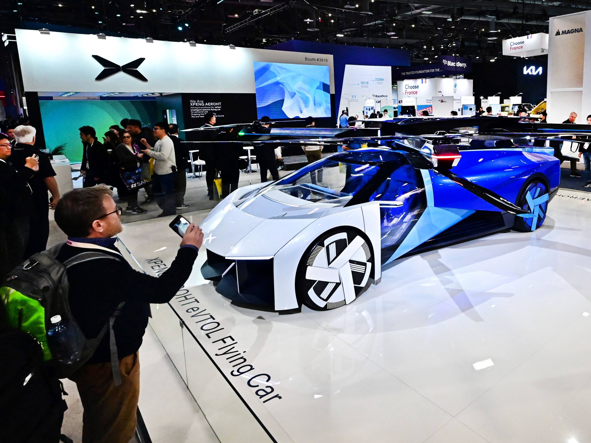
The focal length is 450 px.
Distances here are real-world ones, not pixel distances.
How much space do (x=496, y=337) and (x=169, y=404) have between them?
6.87 ft

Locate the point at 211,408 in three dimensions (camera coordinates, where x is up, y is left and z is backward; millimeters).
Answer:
(-903, 402, -2167)

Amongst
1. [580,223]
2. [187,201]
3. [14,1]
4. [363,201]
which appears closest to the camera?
[363,201]

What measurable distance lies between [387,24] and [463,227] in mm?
17060

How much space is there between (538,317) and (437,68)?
2050cm

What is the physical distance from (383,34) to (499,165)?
18.7 metres

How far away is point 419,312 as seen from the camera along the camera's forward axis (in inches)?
132

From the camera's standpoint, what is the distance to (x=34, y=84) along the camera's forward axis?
30.7ft

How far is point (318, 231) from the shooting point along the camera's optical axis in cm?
317

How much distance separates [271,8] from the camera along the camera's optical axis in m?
14.2

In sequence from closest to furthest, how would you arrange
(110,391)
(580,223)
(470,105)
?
(110,391), (580,223), (470,105)

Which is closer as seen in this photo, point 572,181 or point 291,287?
point 291,287

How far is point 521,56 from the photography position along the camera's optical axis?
46.2 ft

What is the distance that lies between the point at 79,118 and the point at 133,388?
14.6m

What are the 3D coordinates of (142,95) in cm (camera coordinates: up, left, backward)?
(400, 488, -1432)

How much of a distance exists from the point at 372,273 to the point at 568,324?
1395 mm

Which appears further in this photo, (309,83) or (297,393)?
(309,83)

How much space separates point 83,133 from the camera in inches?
258

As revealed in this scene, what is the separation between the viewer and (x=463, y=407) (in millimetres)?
2307

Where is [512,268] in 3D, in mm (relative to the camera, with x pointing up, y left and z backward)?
(-432, -2006, -4143)

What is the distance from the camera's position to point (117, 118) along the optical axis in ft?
49.0

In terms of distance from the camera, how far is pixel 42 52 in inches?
367
